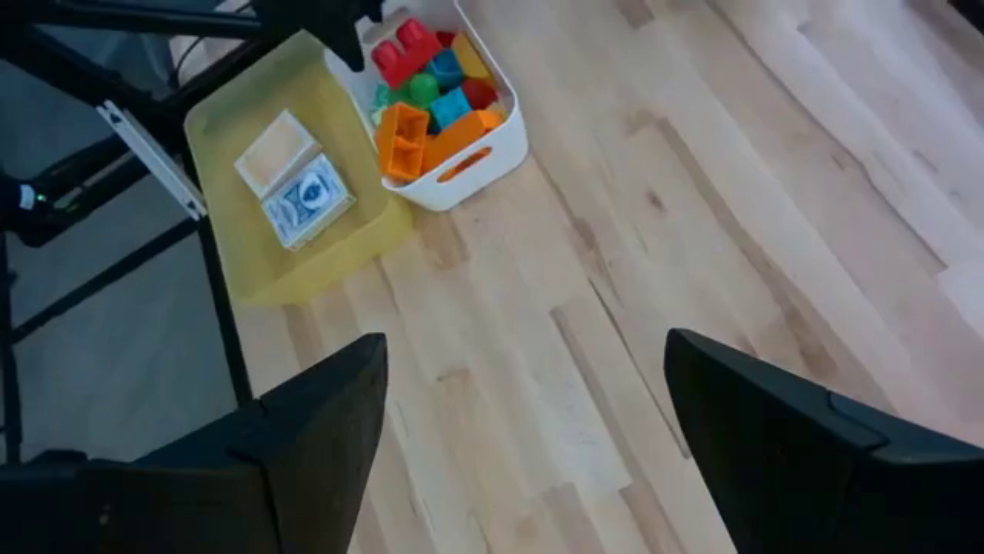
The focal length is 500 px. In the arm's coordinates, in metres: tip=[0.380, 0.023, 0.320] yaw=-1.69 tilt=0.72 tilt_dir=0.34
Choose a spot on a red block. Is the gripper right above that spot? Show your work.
Red block: pixel (397, 63)
Where the gripper would land: (651, 399)
Error right in the image ≈ -0.197 m
Error up in the image ≈ 0.308 m
Image right, in the arm's axes = (cos(yaw), sin(yaw)) = (cos(-1.69), sin(-1.69)) = (-0.119, -0.993)
Image up, in the arm's axes = (-sin(yaw), cos(yaw)) = (0.993, -0.119)
Move = error right × image right + error up × image up = -0.197 × (-0.119, -0.993) + 0.308 × (0.993, -0.119) = (0.329, 0.159) m
Goal = tip + move = (0.380, 0.023) + (0.329, 0.159) = (0.709, 0.182) m
Length of the move = √(0.329² + 0.159²) = 0.365 m
Lined up (within 0.02 m)? 0.365 ≥ 0.02, so no
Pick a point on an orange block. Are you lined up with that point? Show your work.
Orange block: pixel (402, 133)
Where the gripper would land: (651, 399)
Error right in the image ≈ -0.194 m
Error up in the image ≈ 0.239 m
Image right, in the arm's axes = (cos(yaw), sin(yaw)) = (cos(-1.69), sin(-1.69)) = (-0.119, -0.993)
Image up, in the arm's axes = (-sin(yaw), cos(yaw)) = (0.993, -0.119)
Move = error right × image right + error up × image up = -0.194 × (-0.119, -0.993) + 0.239 × (0.993, -0.119) = (0.260, 0.164) m
Goal = tip + move = (0.380, 0.023) + (0.260, 0.164) = (0.640, 0.187) m
Length of the move = √(0.260² + 0.164²) = 0.307 m
Lined up (within 0.02 m)? 0.307 ≥ 0.02, so no
